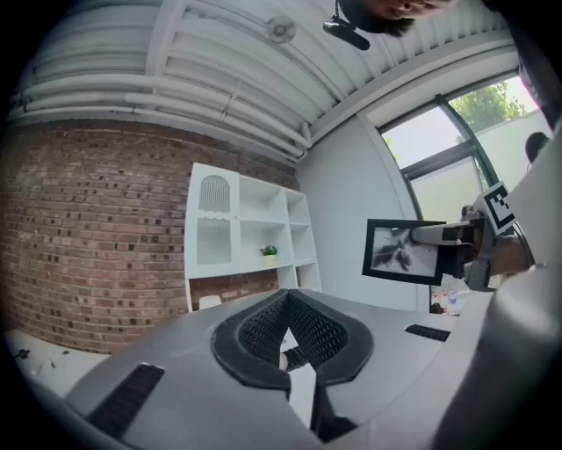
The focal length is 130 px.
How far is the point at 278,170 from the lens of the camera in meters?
1.67

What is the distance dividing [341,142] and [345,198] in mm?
692

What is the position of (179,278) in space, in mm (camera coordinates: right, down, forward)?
(-708, 370, 736)

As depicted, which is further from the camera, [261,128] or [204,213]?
[261,128]

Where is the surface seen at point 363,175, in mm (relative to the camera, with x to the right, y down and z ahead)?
(792, -486, 1167)

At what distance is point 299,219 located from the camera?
4.433 ft

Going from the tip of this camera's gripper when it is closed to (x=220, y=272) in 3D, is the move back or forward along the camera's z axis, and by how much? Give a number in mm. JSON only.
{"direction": "forward", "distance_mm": 539}

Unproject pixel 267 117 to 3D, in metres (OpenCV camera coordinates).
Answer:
(-0.150, -1.001, 1.046)

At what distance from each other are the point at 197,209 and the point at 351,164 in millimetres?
1455

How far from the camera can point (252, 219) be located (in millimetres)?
881

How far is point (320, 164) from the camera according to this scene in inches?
61.72

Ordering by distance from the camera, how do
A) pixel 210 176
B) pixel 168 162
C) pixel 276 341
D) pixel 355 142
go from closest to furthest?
pixel 276 341
pixel 210 176
pixel 168 162
pixel 355 142

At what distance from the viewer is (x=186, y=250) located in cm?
56.7

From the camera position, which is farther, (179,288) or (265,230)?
(265,230)

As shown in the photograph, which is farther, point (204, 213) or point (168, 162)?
point (168, 162)

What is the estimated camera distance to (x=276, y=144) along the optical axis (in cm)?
134.9

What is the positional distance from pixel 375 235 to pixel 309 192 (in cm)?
152.6

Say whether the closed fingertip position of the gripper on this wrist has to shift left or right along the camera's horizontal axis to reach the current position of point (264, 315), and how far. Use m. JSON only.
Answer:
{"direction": "left", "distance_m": 0.020}

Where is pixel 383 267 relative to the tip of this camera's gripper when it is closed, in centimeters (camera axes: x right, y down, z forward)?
(18.4, 3.0, 10.4)

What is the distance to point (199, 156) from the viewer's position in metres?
1.03

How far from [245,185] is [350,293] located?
1395mm

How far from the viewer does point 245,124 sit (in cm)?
107.5

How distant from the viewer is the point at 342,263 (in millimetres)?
1274

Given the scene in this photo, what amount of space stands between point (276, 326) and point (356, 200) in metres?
1.38

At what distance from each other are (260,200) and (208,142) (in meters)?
0.82

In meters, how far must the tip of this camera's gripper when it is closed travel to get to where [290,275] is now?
0.97

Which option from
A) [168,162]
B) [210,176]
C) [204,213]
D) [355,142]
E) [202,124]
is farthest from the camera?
[355,142]
